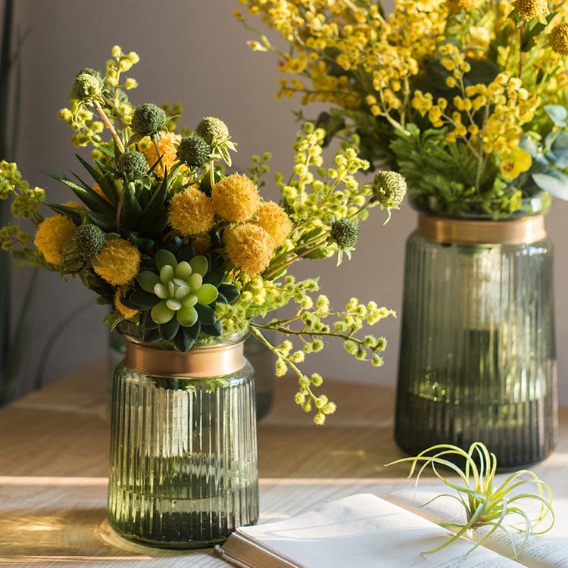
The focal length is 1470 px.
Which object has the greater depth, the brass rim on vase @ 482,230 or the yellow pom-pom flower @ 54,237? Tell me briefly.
The brass rim on vase is further.
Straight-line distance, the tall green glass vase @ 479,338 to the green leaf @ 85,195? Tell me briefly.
I get 1.5 ft.
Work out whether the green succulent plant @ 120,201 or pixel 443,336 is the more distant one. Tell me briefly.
Pixel 443,336 is further away.
